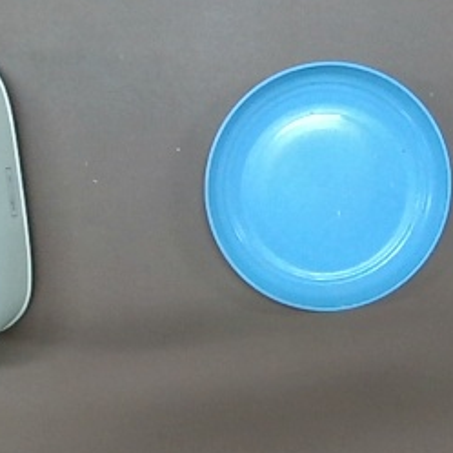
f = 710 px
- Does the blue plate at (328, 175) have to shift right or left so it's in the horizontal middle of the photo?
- Left.
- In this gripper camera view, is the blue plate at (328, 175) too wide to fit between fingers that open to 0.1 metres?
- Yes.
